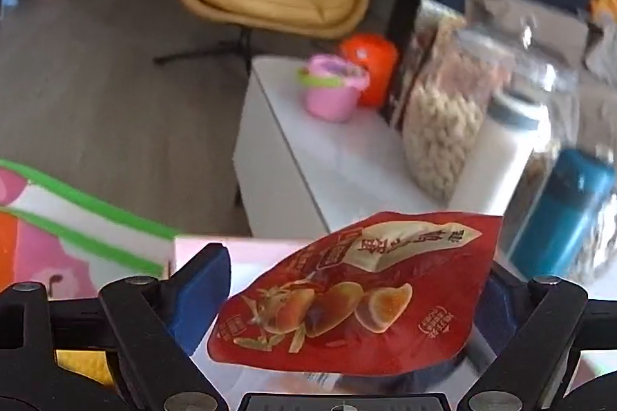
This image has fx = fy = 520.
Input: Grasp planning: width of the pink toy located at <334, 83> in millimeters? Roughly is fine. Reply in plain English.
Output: A grasp on the pink toy located at <334, 83> requires a jaw opening of about 118 millimeters.
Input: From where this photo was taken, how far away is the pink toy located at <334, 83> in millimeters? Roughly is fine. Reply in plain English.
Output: The z-distance from the camera to the pink toy located at <334, 83> is 905 millimeters.
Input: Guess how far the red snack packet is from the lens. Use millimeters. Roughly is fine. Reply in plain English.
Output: The camera is separated from the red snack packet by 119 millimeters.
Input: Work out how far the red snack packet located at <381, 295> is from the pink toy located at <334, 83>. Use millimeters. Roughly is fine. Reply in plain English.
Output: Between the red snack packet located at <381, 295> and the pink toy located at <334, 83>, the distance is 795 millimeters.
